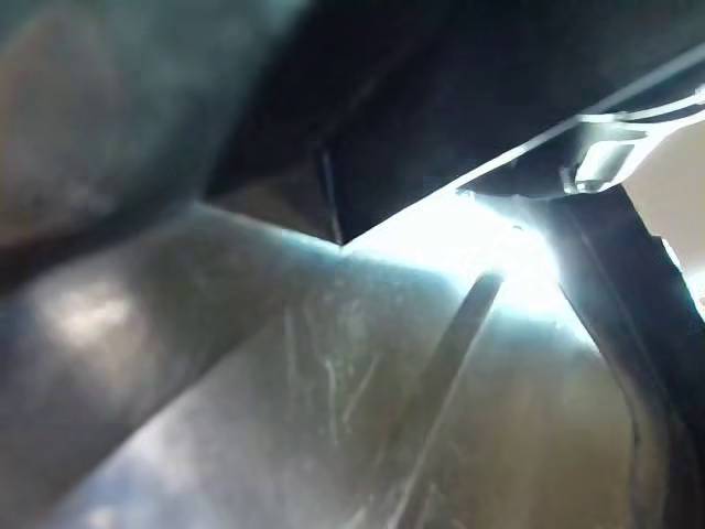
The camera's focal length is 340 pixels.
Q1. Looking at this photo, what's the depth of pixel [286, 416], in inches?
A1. 2.6in

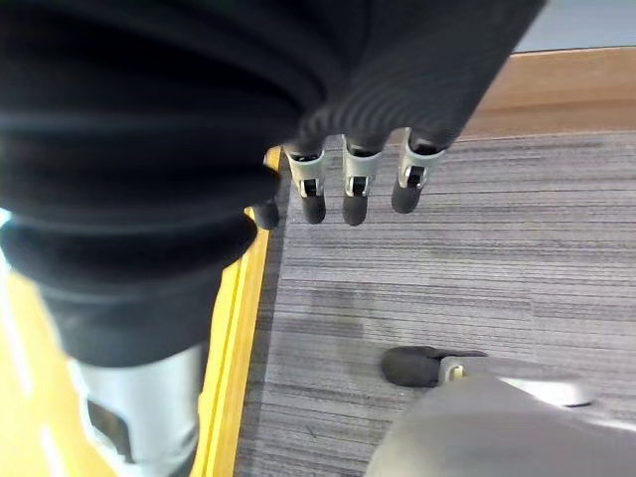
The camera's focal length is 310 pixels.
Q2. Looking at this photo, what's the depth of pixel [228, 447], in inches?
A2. 19.6in

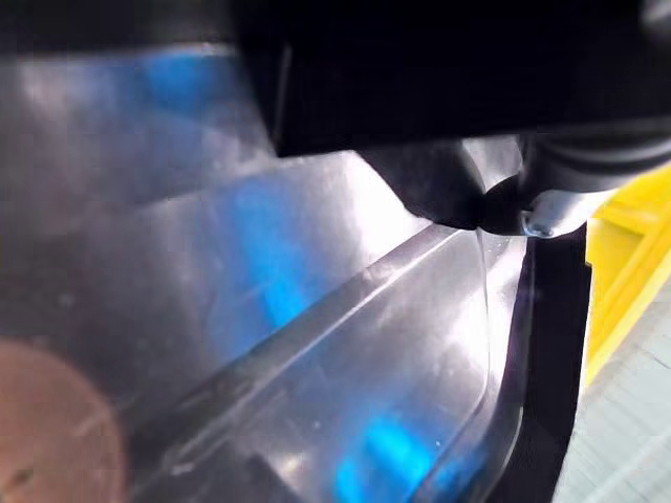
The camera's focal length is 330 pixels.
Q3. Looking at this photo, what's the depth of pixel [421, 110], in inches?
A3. 2.2in

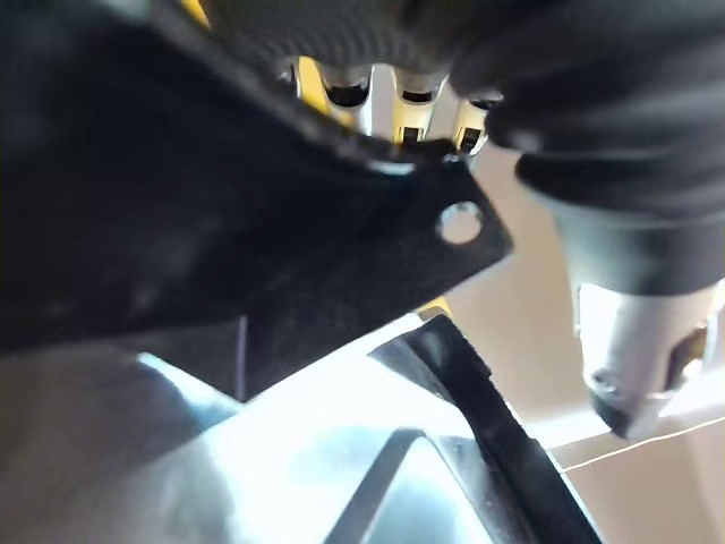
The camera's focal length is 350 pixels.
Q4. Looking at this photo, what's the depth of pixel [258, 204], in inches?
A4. 3.2in

